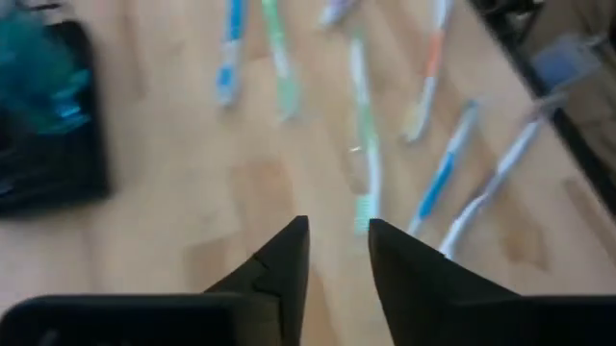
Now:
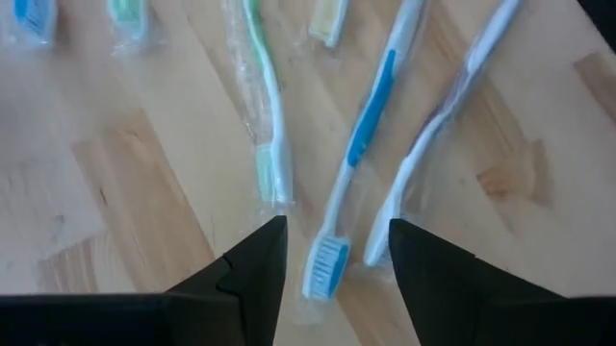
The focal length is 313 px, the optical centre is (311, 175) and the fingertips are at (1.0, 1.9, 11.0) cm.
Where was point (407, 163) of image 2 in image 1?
[457, 224]
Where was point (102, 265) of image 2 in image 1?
[231, 258]
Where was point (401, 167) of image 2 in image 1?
[453, 226]
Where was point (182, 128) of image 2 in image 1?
[306, 173]
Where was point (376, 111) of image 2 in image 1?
[438, 187]
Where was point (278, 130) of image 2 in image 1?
[374, 187]
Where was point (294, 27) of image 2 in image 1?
[391, 128]
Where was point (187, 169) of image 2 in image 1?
[305, 201]
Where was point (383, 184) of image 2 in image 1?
[439, 235]
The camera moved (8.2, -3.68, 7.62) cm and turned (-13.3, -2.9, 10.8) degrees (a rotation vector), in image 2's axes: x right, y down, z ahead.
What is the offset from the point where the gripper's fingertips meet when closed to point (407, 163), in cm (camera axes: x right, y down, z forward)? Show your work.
Match in image 1: (457, 224)
Lens distortion: small
Corrected for the turn = (457, 224) rotated by (13.3, 2.9, -10.8) degrees = (477, 121)
Shift in x = 477 - 407 = 70 px
Pixels from centre = 477 - 311 = 166 px
Depth = (focal length * move right - pixels from centre * move ahead) / shift = (313 * 8.2 - 166 * 7.62) / 70 = (2566.6 - 1264.92) / 70 = 1301.68 / 70 = 18.6 cm
Right of the camera = (x - centre x) * depth / focal length = (407 - 311) * 18.6 / 313 = 5.7 cm
Down from the camera = (y - centre y) * depth / focal length = (163 - 175) * 18.6 / 313 = -0.7 cm
Offset = (right, down, depth) - fingertips = (5.7, -0.7, 18.6) - (1.0, 1.9, 11.0) = (4.7, -2.6, 7.6) cm
Between the fingers? no
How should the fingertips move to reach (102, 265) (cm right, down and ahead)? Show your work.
Match in image 1: (231, 258)
Lens distortion: small
Corrected for the turn = (231, 258) rotated by (13.3, 2.9, -10.8) degrees = (260, 195)
Shift in x = 260 - 102 = 158 px
Pixels from centre = 260 - 311 = -51 px
Depth = (focal length * move right - pixels from centre * move ahead) / shift = (313 * 8.2 - (-51) * 7.62) / 158 = (2566.6 - (-388.62)) / 158 = 2955.22 / 158 = 18.7 cm
Right of the camera ~ -12.6 cm
Down from the camera ~ 5.5 cm
Offset = (right, down, depth) - fingertips = (-12.6, 5.5, 18.7) - (1.0, 1.9, 11.0) = (-13.6, 3.6, 7.7) cm
Between the fingers? no
